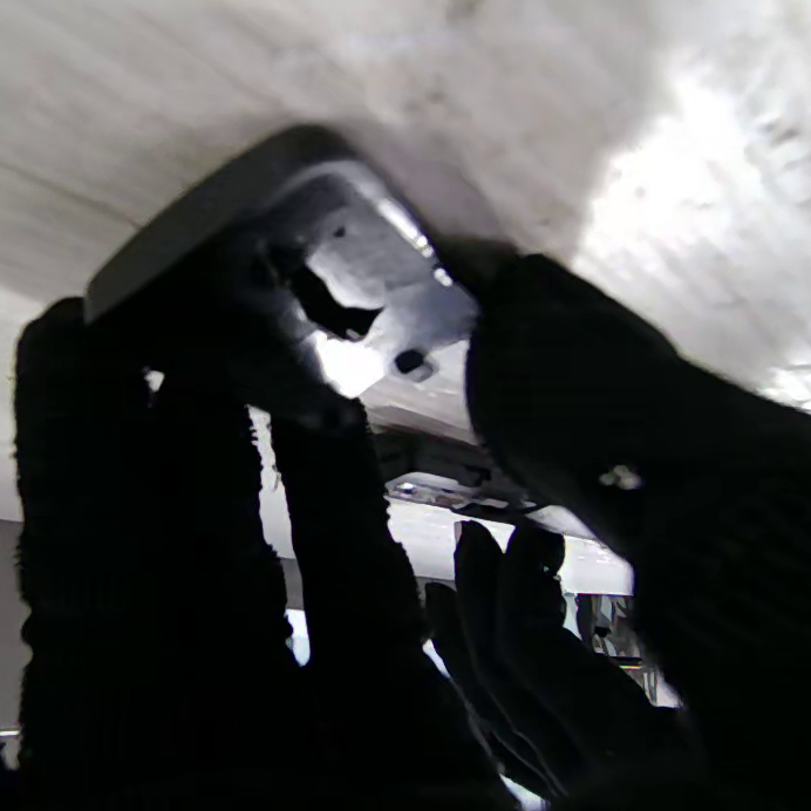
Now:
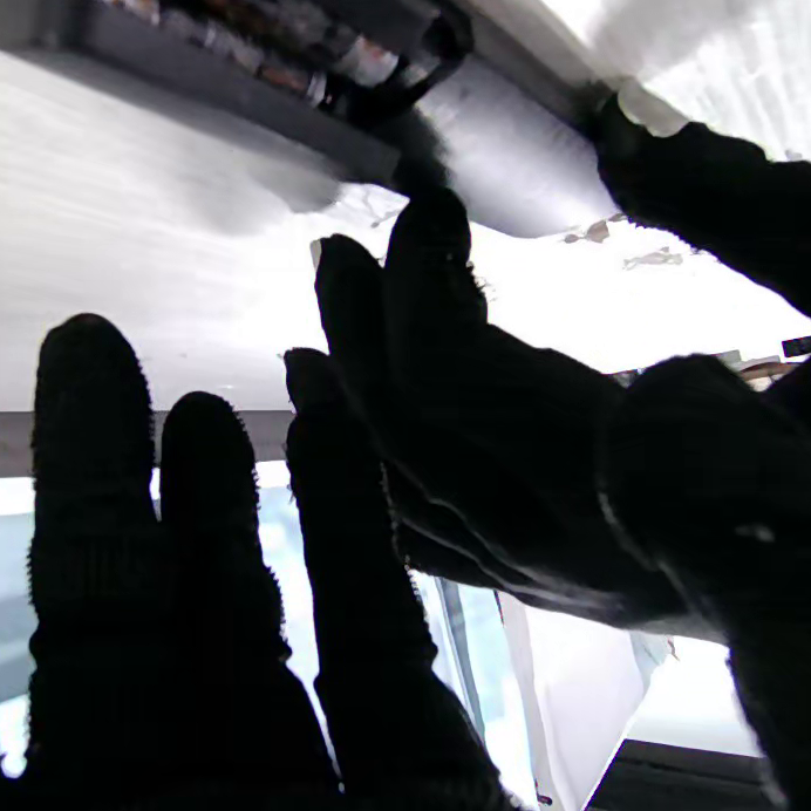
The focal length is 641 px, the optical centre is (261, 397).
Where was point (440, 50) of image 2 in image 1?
[536, 497]
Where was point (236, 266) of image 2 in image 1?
[395, 512]
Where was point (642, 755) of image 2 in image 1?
out of view
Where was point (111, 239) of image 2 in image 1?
hidden
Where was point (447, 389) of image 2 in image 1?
[528, 666]
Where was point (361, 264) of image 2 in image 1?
[485, 547]
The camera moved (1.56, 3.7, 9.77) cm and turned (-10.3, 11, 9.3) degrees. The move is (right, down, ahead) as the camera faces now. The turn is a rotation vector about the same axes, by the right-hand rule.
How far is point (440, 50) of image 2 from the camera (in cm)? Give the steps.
Same point in image 1: (536, 497)
Lens distortion: small
With the camera's turn undone = (536, 497) rotated by (10.3, -11, -9.3) degrees = (401, 346)
Parallax in y = 346 - 50 = 296 px
Pixels from centre = 346 - 397 = -51 px
Depth = (focal length × move down - pixels from centre × move ahead) / parallax = (641 × 3.7 - (-51) × 9.77) / 296 = (2371.7 - (-498.27)) / 296 = 2869.97 / 296 = 9.7 cm
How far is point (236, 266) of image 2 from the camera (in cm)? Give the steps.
Same point in image 1: (395, 512)
Lens distortion: small
With the camera's turn undone = (395, 512) rotated by (10.3, -11, -9.3) degrees = (276, 382)
Parallax in y = 382 - 266 = 116 px
Pixels from centre = 382 - 397 = -15 px
Depth = (focal length × move down - pixels from centre × move ahead) / parallax = (641 × 3.7 - (-15) × 9.77) / 116 = (2371.7 - (-146.55)) / 116 = 2518.25 / 116 = 21.7 cm
